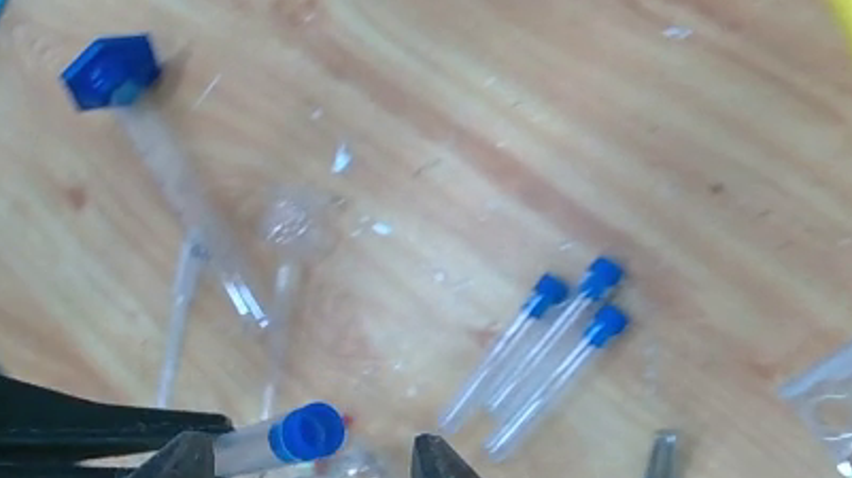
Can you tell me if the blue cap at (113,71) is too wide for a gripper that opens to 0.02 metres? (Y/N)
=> Y
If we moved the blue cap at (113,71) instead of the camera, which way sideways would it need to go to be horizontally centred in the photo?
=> right
